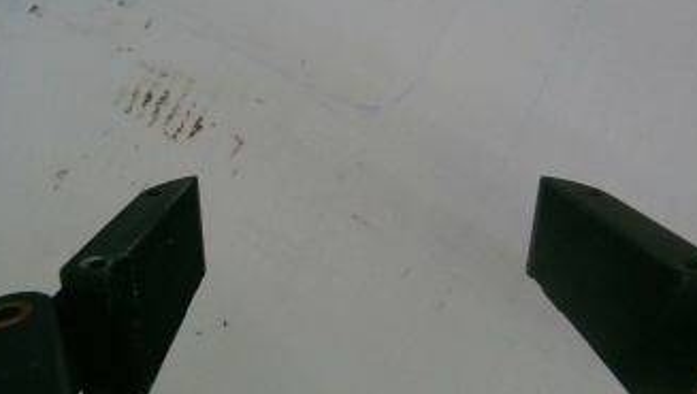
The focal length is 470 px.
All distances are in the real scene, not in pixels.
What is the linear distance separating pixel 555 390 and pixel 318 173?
7.04 inches

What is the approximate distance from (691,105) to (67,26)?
0.429 meters

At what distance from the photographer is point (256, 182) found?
11.71 inches

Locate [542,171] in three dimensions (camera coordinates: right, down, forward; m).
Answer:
(0.114, -0.015, 0.280)

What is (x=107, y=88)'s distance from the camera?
0.324m

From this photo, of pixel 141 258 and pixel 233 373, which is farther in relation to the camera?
pixel 233 373

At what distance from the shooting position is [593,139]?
28.0 cm

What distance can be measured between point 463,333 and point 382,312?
0.152 feet

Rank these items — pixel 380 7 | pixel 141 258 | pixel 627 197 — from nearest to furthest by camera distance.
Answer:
1. pixel 141 258
2. pixel 627 197
3. pixel 380 7

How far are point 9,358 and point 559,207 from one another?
0.096m

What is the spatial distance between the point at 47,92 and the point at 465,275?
321 mm

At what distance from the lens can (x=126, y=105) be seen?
0.320m

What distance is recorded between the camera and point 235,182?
299mm

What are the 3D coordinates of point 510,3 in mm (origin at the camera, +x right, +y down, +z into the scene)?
(106, -127, 303)

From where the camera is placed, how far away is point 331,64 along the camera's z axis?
0.308m

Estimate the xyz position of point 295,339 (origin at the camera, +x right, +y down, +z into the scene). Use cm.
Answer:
(-3.2, 8.4, 27.6)

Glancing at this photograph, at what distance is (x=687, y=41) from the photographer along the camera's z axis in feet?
0.938

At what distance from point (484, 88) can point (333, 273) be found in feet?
0.490

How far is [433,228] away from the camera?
0.280m

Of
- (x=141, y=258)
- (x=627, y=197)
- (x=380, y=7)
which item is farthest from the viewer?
(x=380, y=7)

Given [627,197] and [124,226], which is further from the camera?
[627,197]

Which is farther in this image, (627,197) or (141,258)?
(627,197)

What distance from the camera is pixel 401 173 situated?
288mm
